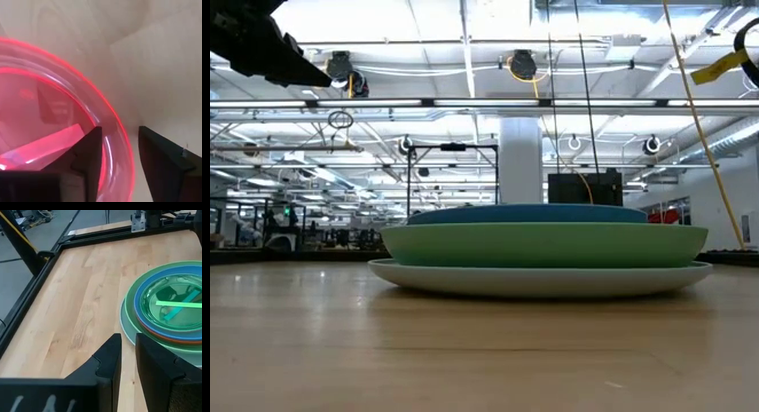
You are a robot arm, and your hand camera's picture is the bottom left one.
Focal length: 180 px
From the viewpoint of this photo, the spot at (121, 313) is 15.5in away.
Seen from the camera, the spot at (65, 319) lies at a depth of 17.8in.
The vector from the spot at (27, 319) to the spot at (65, 319) has a length of 4.4in.
The distance separating the spot at (23, 280) and the spot at (121, 313) is roughly 98.1in.
The distance from the spot at (187, 298) to the spot at (69, 245) is 21.2in.
Seen from the camera, the spot at (147, 234) lies at a depth of 25.7in.
The spot at (69, 245) is at a depth of 29.1in.
